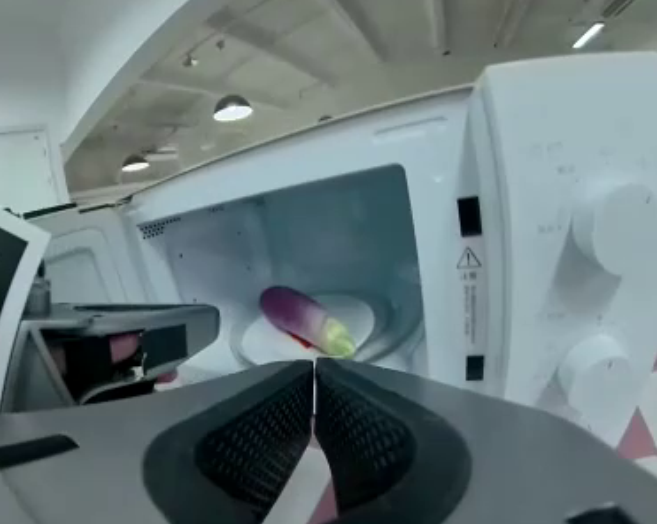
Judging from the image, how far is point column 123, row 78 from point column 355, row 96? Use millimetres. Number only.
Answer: 4327
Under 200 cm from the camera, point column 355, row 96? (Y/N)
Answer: N
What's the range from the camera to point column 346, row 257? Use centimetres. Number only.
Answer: 45.7
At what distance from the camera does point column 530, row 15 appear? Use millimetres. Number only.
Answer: 2596
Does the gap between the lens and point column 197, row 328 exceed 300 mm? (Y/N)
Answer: N
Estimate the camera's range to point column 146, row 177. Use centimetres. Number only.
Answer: 420.3
